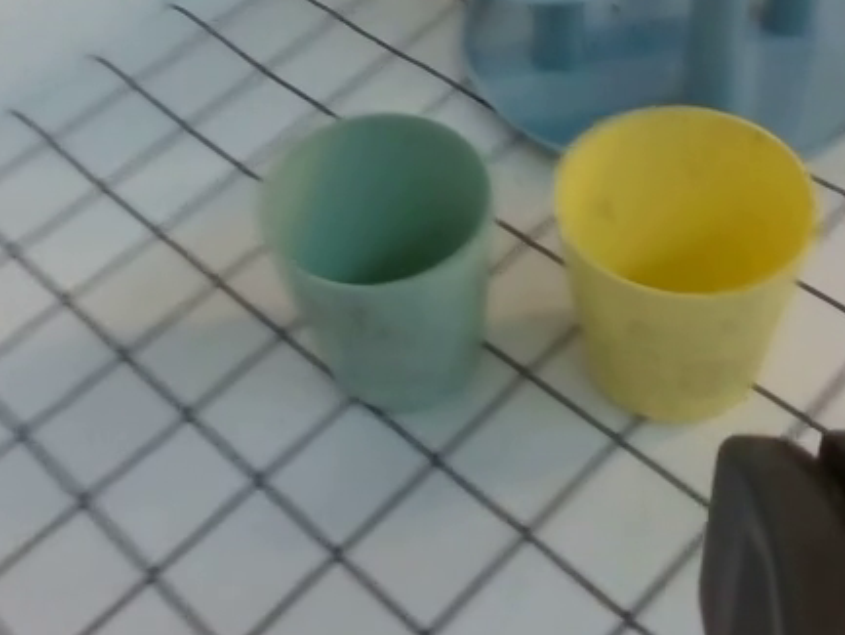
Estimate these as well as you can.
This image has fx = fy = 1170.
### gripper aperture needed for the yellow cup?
73 millimetres.

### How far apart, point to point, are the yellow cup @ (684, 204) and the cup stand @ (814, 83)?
167 millimetres.

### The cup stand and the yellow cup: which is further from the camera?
The cup stand.

